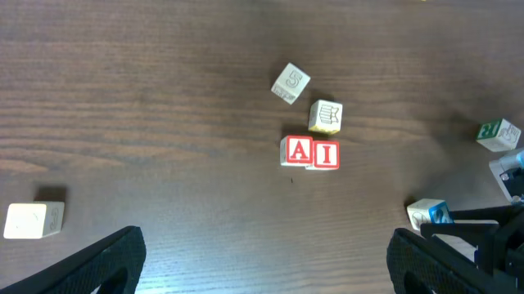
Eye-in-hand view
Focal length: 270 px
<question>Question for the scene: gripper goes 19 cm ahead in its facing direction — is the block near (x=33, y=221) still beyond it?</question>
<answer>no</answer>
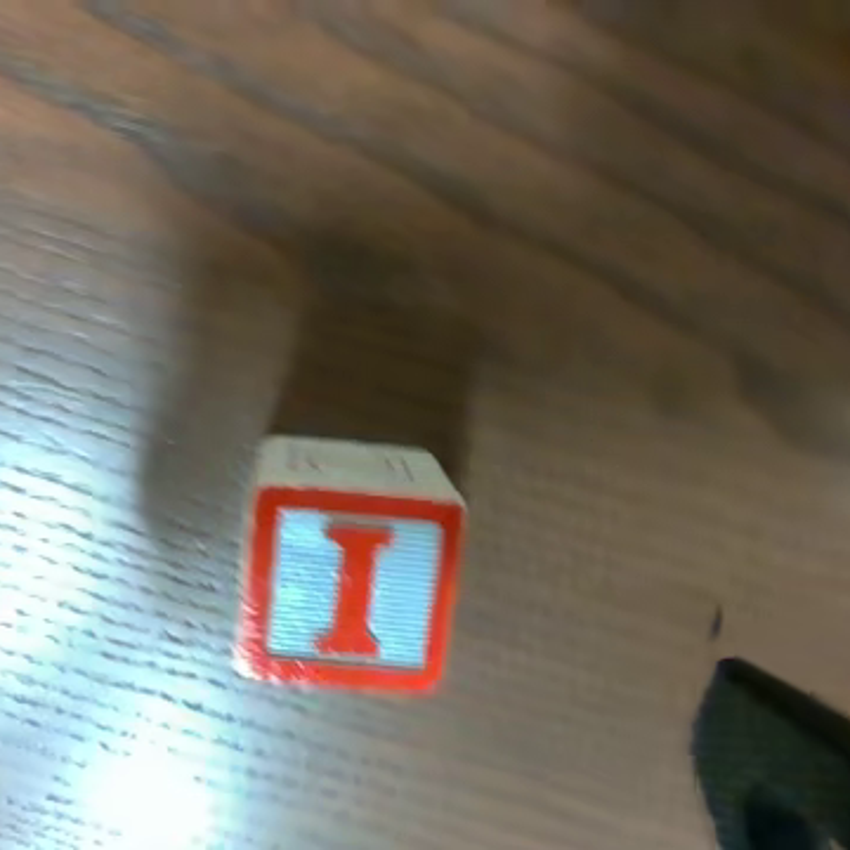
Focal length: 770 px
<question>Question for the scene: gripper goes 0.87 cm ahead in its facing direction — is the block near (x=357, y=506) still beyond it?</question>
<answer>yes</answer>
